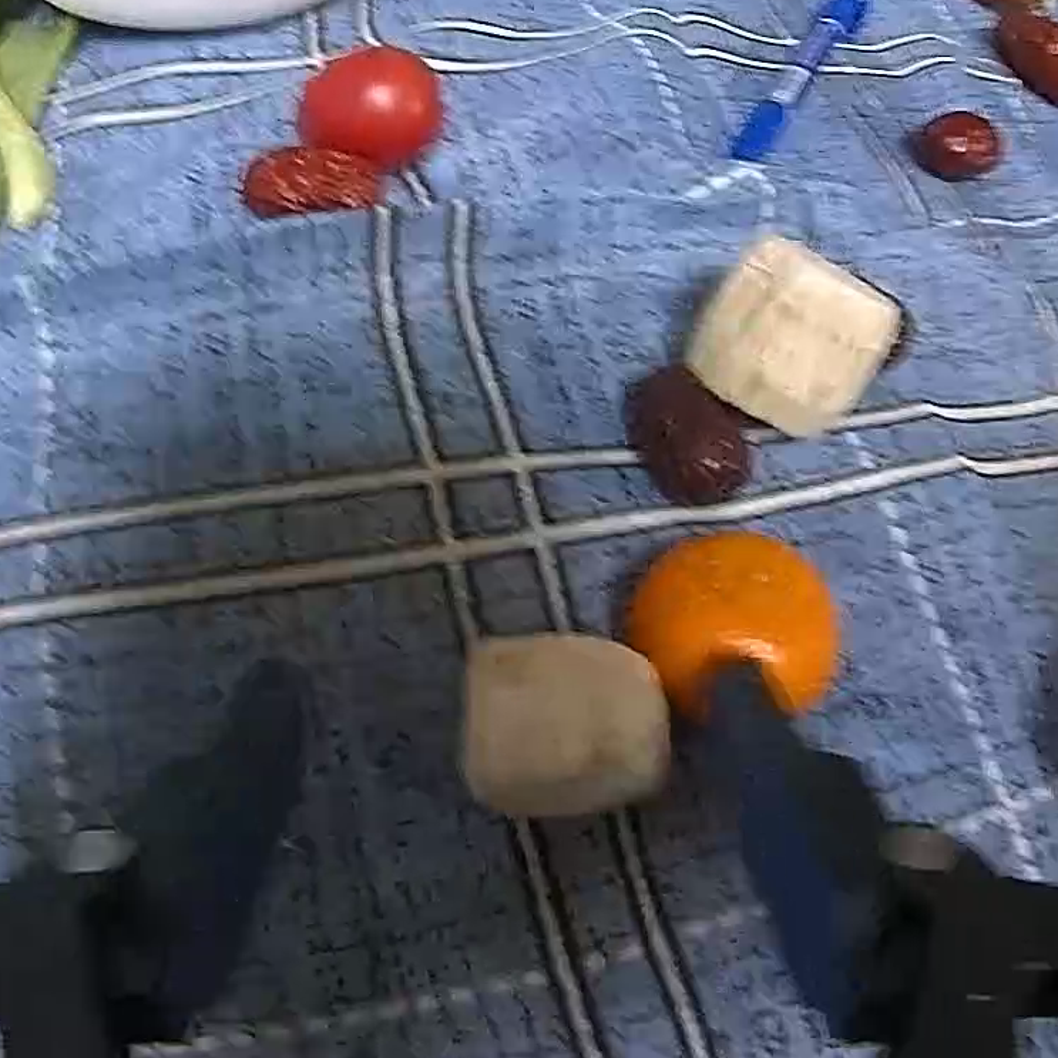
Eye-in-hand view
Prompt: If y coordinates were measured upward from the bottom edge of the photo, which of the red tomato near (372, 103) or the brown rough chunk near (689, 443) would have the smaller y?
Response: the brown rough chunk

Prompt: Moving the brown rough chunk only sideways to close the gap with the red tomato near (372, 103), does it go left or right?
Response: left

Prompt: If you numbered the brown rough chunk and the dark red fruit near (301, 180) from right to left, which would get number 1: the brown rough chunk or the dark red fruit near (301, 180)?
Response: the brown rough chunk

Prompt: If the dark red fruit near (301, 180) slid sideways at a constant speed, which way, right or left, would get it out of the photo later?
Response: right

